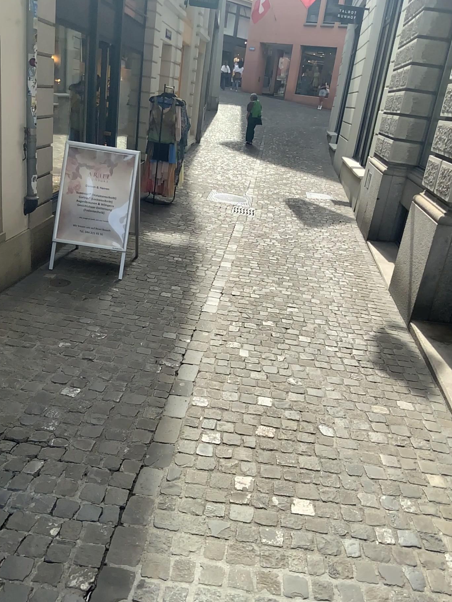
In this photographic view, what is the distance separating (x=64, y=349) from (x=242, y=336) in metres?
1.28

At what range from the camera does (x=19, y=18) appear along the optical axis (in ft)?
11.7

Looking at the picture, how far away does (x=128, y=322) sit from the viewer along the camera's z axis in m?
3.82

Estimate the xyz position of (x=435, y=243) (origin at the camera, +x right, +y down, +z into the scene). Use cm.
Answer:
(168, -47, 422)

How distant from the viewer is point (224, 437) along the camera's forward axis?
2674mm

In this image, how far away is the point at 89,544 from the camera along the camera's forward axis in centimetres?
193

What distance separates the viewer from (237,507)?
2.22 metres

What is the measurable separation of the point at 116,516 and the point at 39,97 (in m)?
3.35

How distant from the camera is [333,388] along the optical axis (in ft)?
10.8

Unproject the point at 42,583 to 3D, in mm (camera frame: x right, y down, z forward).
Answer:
(-609, 938, 1750)

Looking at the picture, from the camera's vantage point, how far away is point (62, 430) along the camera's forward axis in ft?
8.27

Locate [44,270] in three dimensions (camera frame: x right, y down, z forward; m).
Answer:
(-1.59, -0.27, 4.60)

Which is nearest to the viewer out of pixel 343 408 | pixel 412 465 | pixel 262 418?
pixel 412 465

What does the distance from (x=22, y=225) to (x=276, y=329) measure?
2.16m

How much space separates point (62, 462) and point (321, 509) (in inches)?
45.1

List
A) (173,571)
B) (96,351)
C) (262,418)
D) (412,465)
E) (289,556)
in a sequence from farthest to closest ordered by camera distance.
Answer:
(96,351)
(262,418)
(412,465)
(289,556)
(173,571)

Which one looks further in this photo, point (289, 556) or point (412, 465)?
point (412, 465)

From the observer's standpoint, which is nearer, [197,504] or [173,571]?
[173,571]

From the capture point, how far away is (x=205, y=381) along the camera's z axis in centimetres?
320

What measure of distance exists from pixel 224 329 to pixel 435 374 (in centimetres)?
152

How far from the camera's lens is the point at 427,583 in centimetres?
195

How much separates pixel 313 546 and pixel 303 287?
3.13 metres

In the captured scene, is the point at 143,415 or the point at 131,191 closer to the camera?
the point at 143,415
